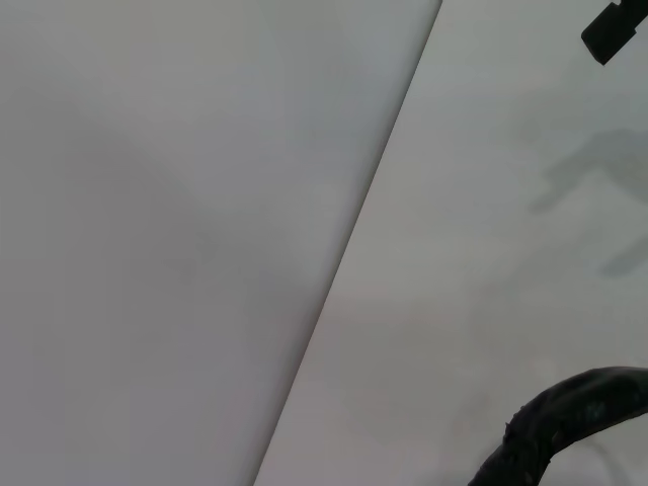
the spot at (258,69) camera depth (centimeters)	41.9
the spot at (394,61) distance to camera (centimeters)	57.0
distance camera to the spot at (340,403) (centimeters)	44.5
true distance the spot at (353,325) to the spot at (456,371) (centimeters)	9.2
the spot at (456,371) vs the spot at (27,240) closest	spot at (27,240)
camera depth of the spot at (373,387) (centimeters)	43.9
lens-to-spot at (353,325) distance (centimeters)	47.5
